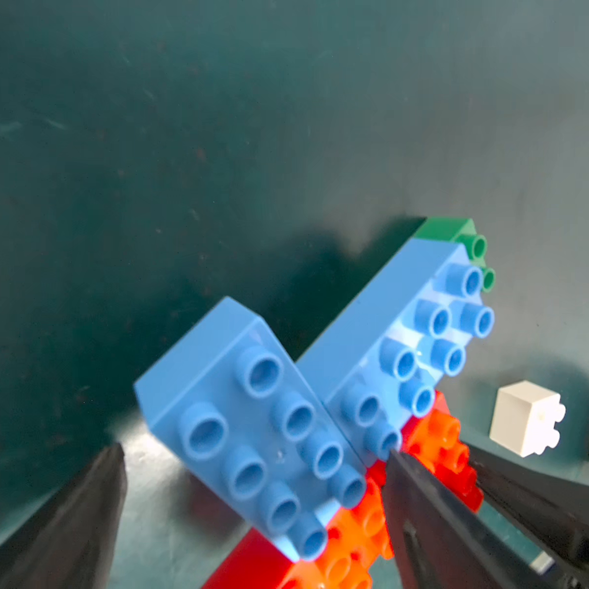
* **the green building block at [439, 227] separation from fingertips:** 11.0 cm
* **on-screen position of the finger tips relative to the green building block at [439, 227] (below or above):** below
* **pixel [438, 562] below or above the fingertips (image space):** below
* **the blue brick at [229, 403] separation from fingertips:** 3.4 cm
